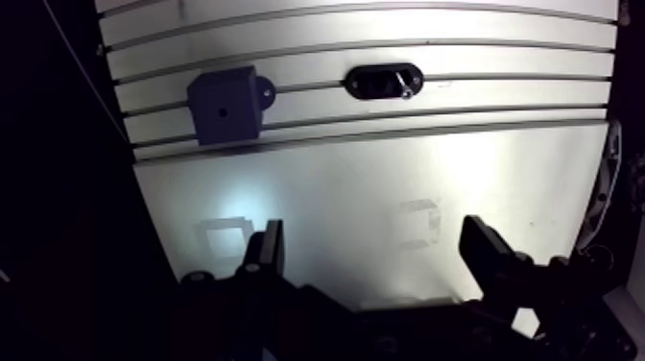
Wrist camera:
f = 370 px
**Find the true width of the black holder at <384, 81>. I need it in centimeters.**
My estimate is 4.6 cm.

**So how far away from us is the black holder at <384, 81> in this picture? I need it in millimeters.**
It's about 455 mm away.

